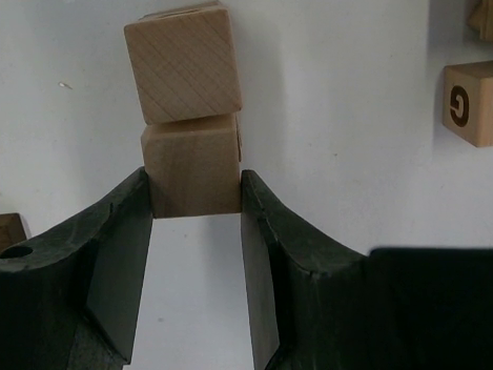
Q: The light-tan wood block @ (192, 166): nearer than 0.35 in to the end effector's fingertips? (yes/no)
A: No
